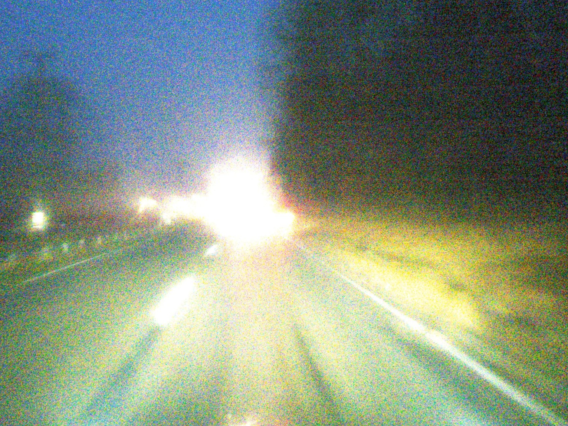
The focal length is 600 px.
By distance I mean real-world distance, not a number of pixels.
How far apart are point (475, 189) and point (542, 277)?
8.65 meters

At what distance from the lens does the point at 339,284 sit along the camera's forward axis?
41.3 feet

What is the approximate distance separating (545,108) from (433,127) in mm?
8415

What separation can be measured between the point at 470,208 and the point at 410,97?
11.7 meters

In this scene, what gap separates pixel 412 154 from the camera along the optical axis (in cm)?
2595

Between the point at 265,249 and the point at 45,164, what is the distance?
1143 centimetres

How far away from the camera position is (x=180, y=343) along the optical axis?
682 cm

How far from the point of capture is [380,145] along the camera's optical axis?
3007cm

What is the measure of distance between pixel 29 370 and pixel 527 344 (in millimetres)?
5021

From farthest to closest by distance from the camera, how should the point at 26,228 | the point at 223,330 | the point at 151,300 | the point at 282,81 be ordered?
1. the point at 282,81
2. the point at 26,228
3. the point at 151,300
4. the point at 223,330

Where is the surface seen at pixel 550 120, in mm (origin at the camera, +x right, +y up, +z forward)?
(6425, 2144, 14706)

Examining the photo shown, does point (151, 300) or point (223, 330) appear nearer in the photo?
point (223, 330)

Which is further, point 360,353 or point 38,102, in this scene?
point 38,102

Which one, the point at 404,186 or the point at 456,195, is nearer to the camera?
the point at 456,195

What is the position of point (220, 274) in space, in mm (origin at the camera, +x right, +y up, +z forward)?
(-1522, -1396, 14367)

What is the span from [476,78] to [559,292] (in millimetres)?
14948

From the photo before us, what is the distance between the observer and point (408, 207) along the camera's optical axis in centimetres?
2576

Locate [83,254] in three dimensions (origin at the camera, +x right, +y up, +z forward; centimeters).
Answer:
(-639, -125, 1893)

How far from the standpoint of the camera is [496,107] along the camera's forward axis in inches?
732

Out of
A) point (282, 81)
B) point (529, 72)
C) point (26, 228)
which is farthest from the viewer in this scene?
point (282, 81)

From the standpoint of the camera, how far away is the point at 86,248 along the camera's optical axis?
21.3 m

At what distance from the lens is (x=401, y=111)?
29.5 metres

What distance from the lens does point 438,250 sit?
15.4 metres
